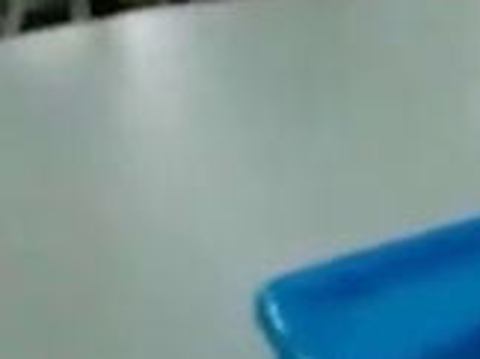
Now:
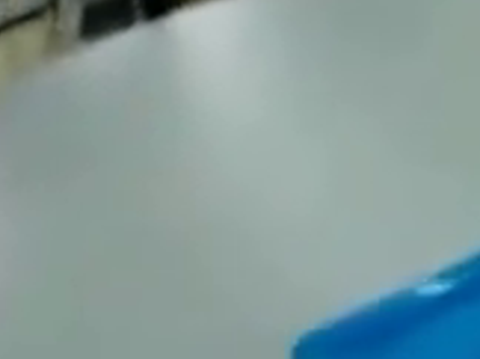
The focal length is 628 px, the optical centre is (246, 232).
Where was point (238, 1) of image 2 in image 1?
[193, 9]
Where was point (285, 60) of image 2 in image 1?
[237, 67]
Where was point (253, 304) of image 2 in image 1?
[196, 275]
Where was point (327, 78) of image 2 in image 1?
[277, 87]
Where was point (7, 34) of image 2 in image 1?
out of view
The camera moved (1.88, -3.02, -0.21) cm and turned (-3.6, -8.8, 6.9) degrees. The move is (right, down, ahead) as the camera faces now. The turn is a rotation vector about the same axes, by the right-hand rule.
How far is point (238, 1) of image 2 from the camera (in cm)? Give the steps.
Match in image 1: (193, 9)
Lens distortion: too large to triangulate
Estimated depth ≈ 65.5 cm
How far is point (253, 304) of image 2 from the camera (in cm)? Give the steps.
Match in image 1: (196, 275)
Lens distortion: small
Corrected for the turn = (196, 275) rotated by (3.6, 8.8, -6.9) degrees = (296, 235)
Shift in y = 235 - 304 = -69 px
Pixels from centre = 235 - 232 = 3 px
Depth = (focal length * move down - pixels from centre * move ahead) / shift = (628 * (-3.02) - 3 * (-0.21)) / (-69) = (-1896.56 - (-0.63)) / (-69) = -1895.93 / (-69) = 27.5 cm
